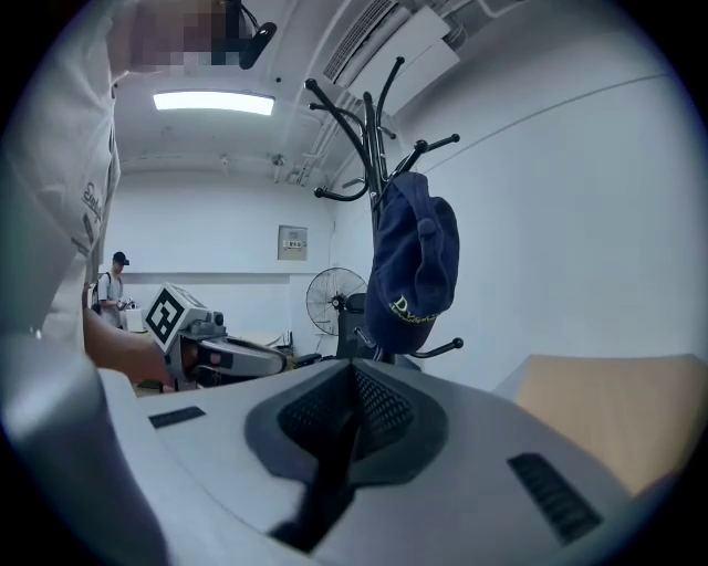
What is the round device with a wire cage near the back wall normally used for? Blowing air to cool a room
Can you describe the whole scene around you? A navy cap with yellow lettering hangs on a black coat rack in a white-walled room, with my grey gripper filling the foreground. On the left, someone in light clothing is close to the camera, near a device topped by a cube with black-and-white markers. Farther back are a large fan and another person wearing a dark cap.
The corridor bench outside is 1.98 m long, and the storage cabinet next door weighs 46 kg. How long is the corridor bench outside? 1.98 m
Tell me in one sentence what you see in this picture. A dark blue cap hangs on a black coat rack in front of my gripper, in a white room with a fan and people in the background.
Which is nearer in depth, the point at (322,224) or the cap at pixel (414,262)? the cap at pixel (414,262)
